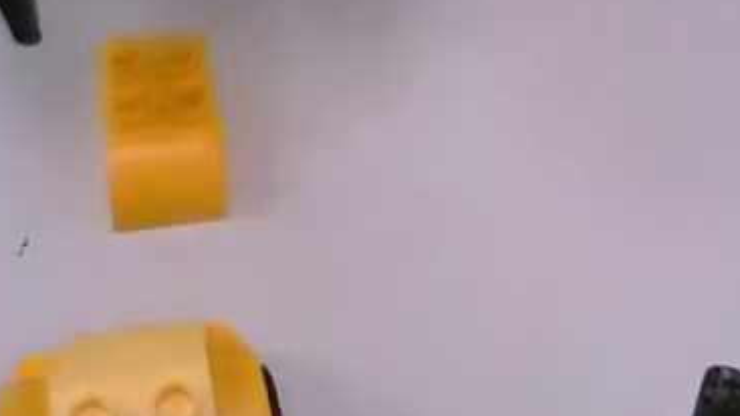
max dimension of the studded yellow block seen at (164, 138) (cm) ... 5.4
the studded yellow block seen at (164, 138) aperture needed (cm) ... 3.1
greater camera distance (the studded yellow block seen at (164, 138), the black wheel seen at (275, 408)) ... studded yellow block
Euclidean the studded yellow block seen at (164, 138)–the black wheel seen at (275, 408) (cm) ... 7.6
